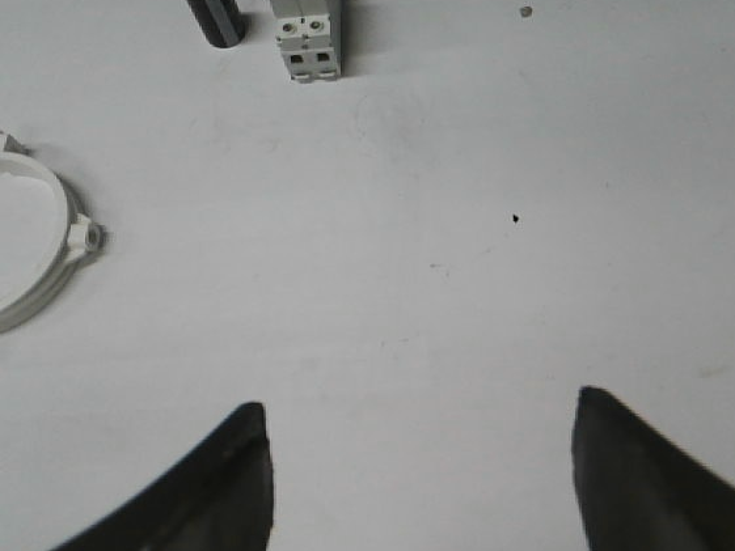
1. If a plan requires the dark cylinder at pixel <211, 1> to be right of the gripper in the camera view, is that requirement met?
no
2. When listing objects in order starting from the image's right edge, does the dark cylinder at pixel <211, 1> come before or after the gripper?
after
